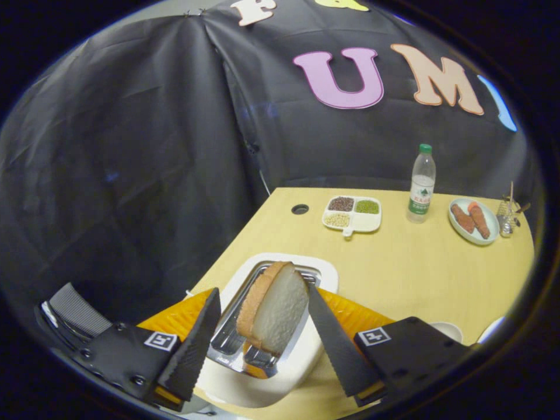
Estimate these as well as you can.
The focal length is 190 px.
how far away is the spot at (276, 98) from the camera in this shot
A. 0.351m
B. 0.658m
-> B
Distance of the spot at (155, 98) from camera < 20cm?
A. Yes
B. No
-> B
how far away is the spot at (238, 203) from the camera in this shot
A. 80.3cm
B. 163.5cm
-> A
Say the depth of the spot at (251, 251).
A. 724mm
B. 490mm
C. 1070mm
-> B
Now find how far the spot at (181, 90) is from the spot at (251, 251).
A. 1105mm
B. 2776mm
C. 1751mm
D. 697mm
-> D
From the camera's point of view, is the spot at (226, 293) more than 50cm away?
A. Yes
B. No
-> B
